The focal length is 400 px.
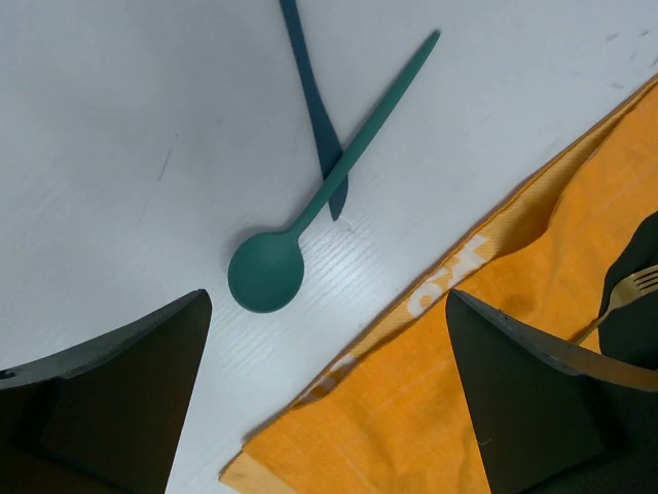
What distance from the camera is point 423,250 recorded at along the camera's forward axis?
24.7cm

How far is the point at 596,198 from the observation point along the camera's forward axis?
0.840 feet

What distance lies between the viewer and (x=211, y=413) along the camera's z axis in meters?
0.253

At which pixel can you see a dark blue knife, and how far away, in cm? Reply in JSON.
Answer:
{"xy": [315, 102], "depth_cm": 20.4}

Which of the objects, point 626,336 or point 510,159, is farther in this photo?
point 626,336

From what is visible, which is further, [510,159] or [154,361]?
[510,159]

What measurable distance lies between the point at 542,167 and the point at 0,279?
1.008ft

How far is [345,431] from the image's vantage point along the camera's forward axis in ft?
0.885

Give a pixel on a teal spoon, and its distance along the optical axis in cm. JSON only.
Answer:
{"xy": [308, 207], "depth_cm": 21.7}

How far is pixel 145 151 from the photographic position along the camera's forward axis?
196mm

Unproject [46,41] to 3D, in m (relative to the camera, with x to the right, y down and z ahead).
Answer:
(-0.125, -0.092, 0.174)

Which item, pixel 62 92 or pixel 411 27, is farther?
pixel 411 27

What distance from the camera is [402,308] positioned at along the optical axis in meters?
0.254

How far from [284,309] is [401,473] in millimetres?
166

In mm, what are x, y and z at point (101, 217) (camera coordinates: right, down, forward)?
(-116, -18, 201)

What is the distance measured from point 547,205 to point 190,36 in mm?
222

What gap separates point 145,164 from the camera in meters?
0.197

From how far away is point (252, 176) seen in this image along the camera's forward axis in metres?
0.210

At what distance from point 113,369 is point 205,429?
19.5cm
